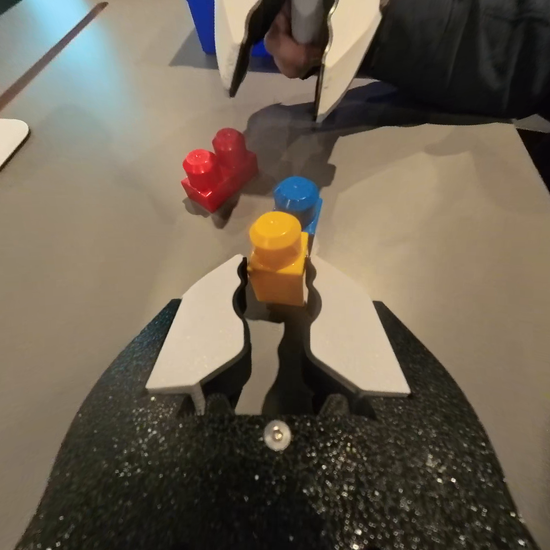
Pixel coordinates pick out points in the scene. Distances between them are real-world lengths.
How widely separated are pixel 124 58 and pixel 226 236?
0.351 metres

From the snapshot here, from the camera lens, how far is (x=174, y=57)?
32.3cm

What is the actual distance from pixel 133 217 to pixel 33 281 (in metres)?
0.086

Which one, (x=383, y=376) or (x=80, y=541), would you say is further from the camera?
(x=383, y=376)

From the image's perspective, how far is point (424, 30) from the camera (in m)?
0.198

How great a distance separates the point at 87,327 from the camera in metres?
0.161

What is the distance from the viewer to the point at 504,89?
0.222m

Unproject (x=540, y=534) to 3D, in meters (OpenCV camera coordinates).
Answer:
(0.128, 0.125, 0.111)

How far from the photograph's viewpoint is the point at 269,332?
0.157m

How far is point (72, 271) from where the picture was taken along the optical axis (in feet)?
0.594

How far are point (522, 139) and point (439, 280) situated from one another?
20.4 centimetres

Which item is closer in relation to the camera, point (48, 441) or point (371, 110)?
point (48, 441)

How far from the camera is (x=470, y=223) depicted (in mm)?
190

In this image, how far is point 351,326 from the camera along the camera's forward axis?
3.22 inches

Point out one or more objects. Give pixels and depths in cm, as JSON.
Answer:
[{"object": "yellow block", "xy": [278, 265], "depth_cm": 12.0}, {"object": "grey bench", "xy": [416, 238], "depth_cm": 18.6}]

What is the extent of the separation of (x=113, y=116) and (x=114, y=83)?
0.237 feet

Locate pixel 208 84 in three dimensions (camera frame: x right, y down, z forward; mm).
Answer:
(-85, -242, 292)

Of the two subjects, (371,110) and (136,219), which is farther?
(371,110)
